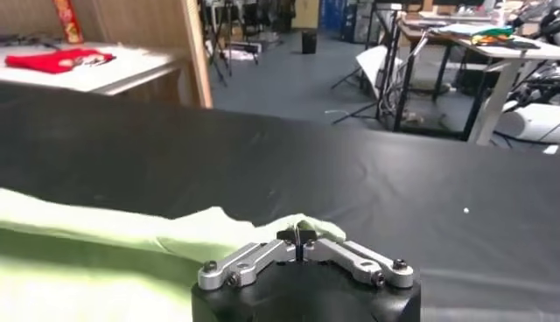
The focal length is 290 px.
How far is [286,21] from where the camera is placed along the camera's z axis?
22.029 feet

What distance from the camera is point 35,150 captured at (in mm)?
473

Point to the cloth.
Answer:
[130, 241]

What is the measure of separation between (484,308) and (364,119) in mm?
2393

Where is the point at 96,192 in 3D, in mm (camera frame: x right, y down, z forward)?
(-245, 35, 379)

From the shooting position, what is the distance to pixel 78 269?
0.865 ft

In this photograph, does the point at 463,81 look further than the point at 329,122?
Yes

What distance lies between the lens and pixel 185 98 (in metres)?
1.292

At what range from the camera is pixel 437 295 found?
0.837 ft

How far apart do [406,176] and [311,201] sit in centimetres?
15.0

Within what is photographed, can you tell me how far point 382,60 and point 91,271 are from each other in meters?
3.281

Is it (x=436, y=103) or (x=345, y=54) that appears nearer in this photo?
(x=436, y=103)

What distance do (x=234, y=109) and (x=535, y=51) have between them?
223.0 cm

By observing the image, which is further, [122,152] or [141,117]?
[141,117]

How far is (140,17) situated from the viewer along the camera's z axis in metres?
1.386

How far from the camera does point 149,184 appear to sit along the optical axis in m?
0.394

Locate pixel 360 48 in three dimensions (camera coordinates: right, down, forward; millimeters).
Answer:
(1425, -2123, 5203)

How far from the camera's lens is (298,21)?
697.2 centimetres
